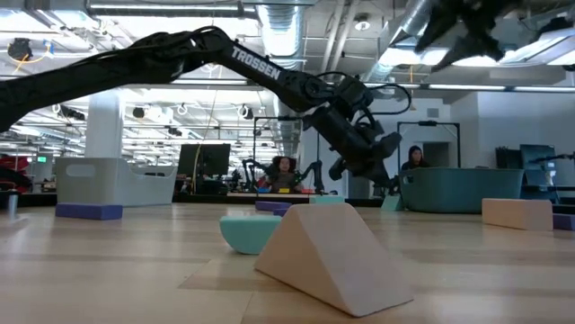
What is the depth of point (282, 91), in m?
0.54
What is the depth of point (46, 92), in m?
0.40
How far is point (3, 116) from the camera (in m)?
0.39
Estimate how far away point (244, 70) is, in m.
0.52
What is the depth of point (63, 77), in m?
0.41
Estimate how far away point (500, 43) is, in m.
0.47
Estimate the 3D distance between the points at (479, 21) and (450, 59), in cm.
6.7
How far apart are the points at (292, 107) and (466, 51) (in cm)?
30.8
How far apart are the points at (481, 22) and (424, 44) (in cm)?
9.5
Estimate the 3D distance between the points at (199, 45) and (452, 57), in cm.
42.0
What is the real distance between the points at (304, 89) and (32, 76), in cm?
39.8
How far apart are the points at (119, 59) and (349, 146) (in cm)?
40.5
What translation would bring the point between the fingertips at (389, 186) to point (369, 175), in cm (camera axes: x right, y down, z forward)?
-4.8, -2.5, -2.8
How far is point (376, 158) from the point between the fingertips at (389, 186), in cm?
11.0
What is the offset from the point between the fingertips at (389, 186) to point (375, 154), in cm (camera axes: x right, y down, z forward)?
-5.4, -6.4, -8.3
